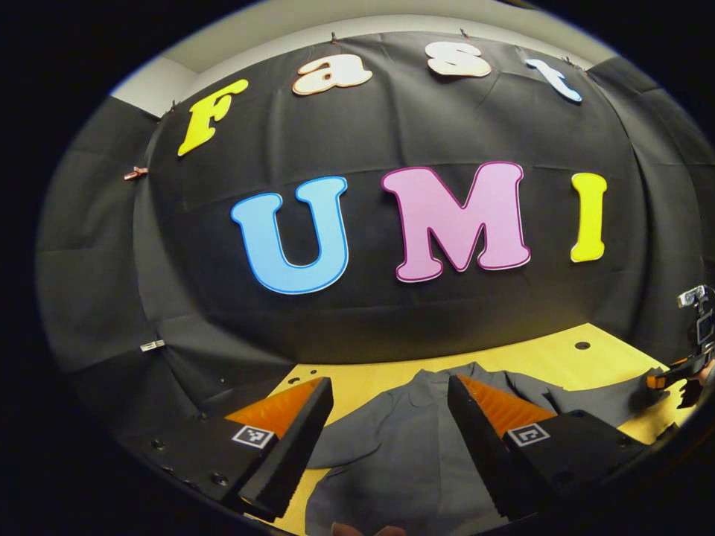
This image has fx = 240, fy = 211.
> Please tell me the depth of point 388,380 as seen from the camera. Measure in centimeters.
From where the picture was taken, point 388,380 is about 62.9 cm away.
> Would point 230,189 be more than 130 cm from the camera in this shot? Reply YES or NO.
NO.
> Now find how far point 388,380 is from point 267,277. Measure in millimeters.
The 3D distance between point 267,277 and point 388,380 comes to 486 mm.
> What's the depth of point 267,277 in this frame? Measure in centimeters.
The distance between the lens and point 267,277 is 64.9 cm.
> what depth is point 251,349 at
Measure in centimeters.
The range from the camera to point 251,349 is 78.6 cm.
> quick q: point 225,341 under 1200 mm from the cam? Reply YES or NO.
YES.
